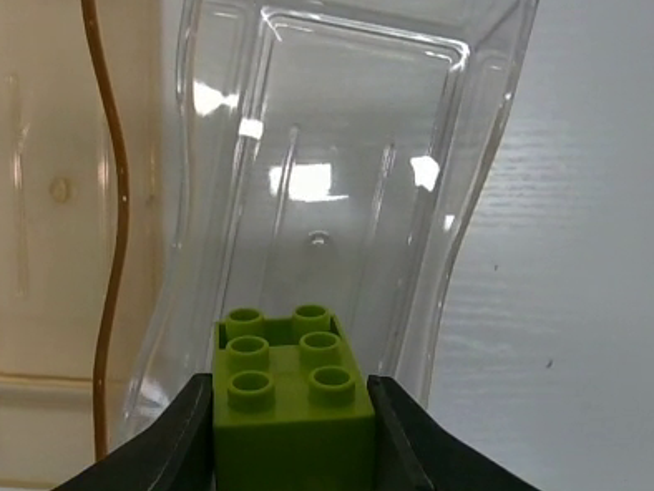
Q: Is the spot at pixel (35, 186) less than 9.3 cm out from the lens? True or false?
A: false
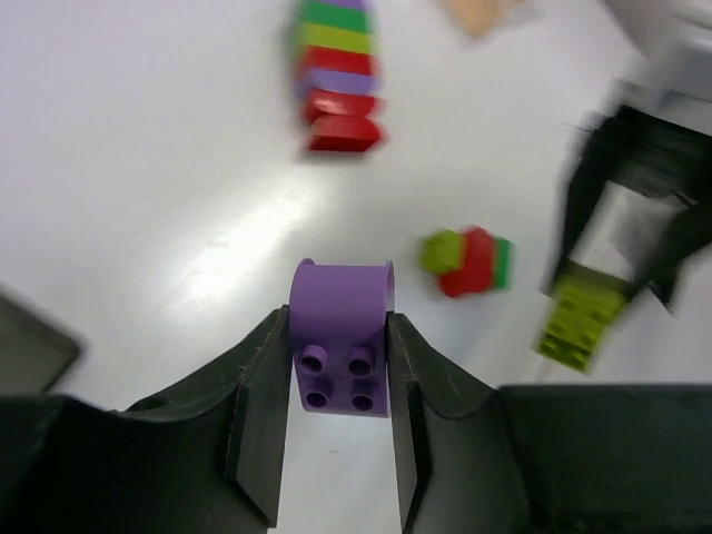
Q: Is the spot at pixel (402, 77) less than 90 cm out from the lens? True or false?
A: true
